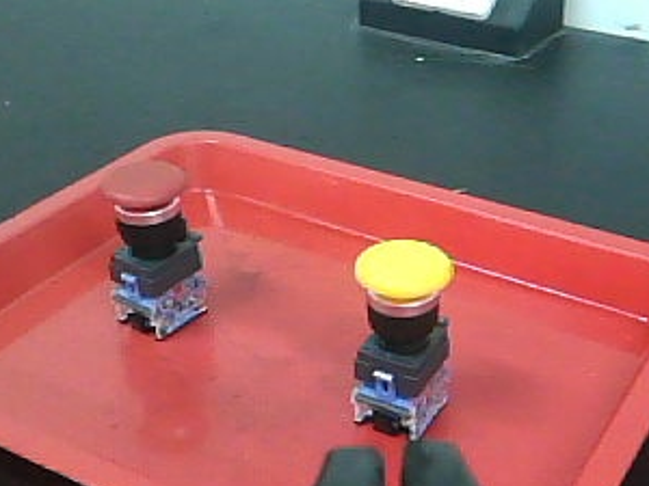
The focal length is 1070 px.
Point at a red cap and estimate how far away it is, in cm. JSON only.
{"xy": [143, 184], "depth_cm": 47.6}
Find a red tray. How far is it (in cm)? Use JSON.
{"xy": [206, 426], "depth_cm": 45.1}
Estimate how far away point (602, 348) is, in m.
0.502
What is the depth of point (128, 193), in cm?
47.1
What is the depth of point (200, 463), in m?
0.433
